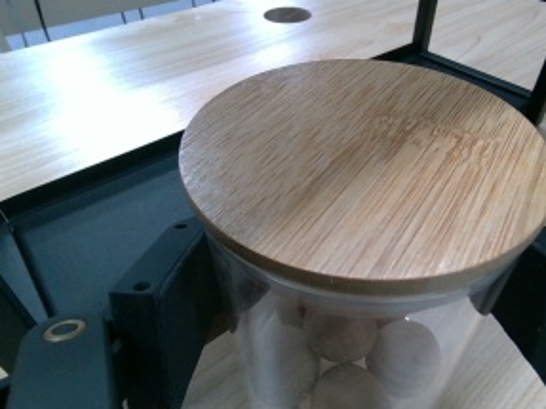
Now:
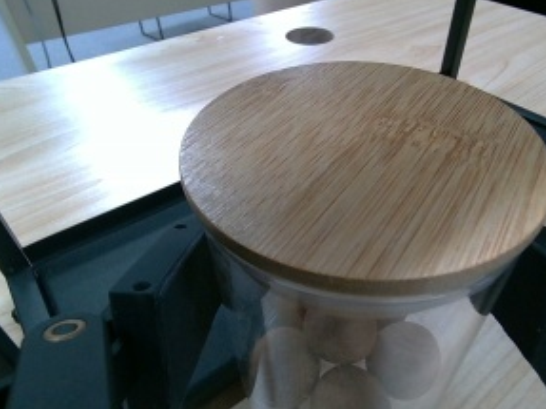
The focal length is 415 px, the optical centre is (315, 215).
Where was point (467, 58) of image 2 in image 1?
[439, 33]
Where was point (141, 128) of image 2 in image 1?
[119, 101]
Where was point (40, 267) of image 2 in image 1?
[16, 222]
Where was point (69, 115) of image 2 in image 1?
[46, 90]
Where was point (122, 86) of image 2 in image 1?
[100, 63]
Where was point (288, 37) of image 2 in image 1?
[266, 16]
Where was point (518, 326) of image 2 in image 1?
on the gripper
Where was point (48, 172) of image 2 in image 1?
[25, 142]
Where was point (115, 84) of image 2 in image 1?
[92, 61]
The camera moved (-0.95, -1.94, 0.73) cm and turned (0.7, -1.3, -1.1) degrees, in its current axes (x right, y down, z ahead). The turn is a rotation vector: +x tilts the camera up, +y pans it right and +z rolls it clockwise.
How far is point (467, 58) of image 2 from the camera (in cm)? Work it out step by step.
Match in image 1: (439, 33)
Lens distortion: small
With the camera's turn undone = (439, 33) rotated by (-0.7, 1.3, 1.1) degrees = (452, 40)
Parallax in y = 40 - 58 = -18 px
Pixels from centre = 40 - 215 = -175 px
Depth = (focal length * move down - pixels from centre * move ahead) / parallax = (415 * (-1.94) - (-175) * 0.73) / (-18) = (-805.1 - (-127.75)) / (-18) = -677.35 / (-18) = 37.6 cm
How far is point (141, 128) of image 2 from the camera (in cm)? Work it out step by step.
Match in image 1: (119, 101)
Lens distortion: small
With the camera's turn undone = (119, 101) rotated by (-0.7, 1.3, 1.1) degrees = (133, 104)
Parallax in y = 104 - 128 = -24 px
Pixels from centre = 104 - 215 = -111 px
Depth = (focal length * move down - pixels from centre * move ahead) / parallax = (415 * (-1.94) - (-111) * 0.73) / (-24) = (-805.1 - (-81.03)) / (-24) = -724.07 / (-24) = 30.2 cm
